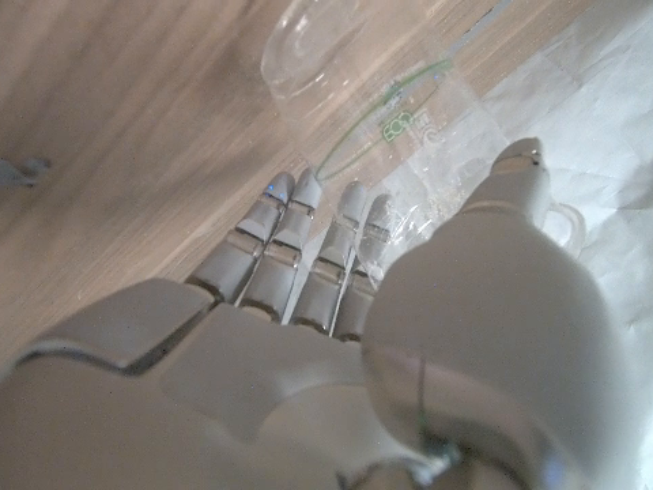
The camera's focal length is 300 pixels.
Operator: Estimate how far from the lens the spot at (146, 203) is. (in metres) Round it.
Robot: 0.17 m or so.
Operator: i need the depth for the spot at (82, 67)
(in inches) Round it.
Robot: Approximately 4 in.
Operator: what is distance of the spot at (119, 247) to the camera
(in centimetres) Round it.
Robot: It's 18 cm away.
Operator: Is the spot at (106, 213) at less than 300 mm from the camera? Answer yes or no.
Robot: Yes.
